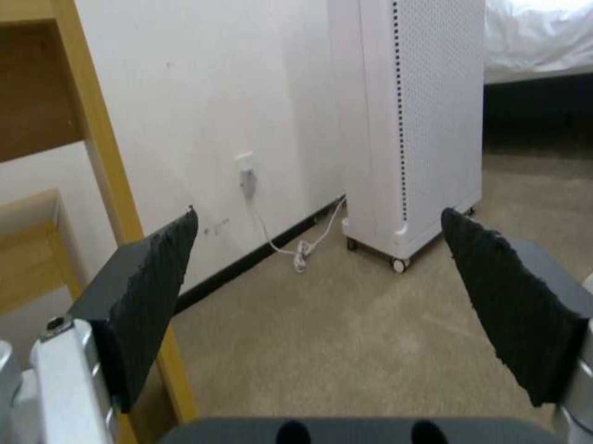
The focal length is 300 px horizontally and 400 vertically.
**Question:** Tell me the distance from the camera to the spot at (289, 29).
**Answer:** 128 cm

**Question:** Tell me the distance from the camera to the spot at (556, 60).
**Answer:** 141 cm

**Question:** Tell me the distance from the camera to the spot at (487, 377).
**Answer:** 70 cm

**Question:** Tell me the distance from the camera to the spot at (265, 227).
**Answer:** 136 cm

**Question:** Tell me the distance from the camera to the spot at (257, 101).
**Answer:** 124 cm

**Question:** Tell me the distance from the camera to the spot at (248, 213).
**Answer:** 130 cm

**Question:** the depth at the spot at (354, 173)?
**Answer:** 111 cm

